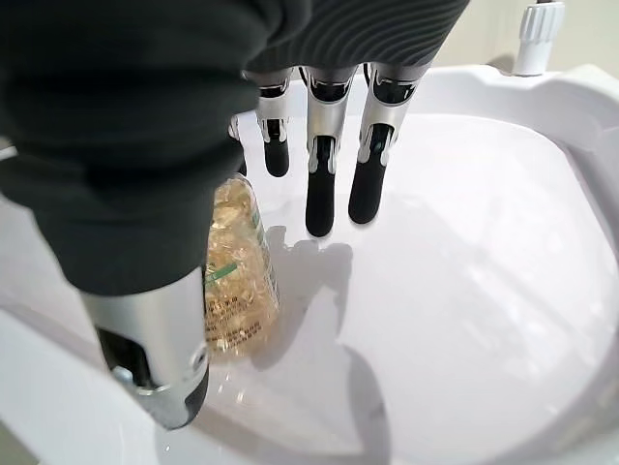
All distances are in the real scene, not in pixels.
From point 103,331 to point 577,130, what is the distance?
36.4 cm

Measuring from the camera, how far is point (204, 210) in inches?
2.47

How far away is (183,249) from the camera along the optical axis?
0.202 feet

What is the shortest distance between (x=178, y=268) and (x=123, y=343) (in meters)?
0.019

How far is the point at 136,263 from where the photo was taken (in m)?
0.057

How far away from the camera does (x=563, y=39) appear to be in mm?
312

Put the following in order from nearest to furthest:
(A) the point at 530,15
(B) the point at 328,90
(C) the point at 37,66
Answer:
(C) the point at 37,66
(B) the point at 328,90
(A) the point at 530,15

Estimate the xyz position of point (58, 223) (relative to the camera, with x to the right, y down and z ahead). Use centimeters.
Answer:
(-4.1, -0.2, 5.0)

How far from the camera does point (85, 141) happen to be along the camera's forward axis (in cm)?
4.4

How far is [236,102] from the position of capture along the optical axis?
55mm

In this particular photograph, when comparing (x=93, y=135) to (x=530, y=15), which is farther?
(x=530, y=15)

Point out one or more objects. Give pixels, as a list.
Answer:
- bottle (235,281)

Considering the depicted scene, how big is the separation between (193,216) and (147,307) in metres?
0.021

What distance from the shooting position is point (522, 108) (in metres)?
0.331

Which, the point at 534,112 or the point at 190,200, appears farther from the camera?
the point at 534,112

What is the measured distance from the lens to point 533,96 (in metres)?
0.320

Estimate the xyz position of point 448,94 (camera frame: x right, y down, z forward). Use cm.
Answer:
(18.4, -18.2, 38.4)
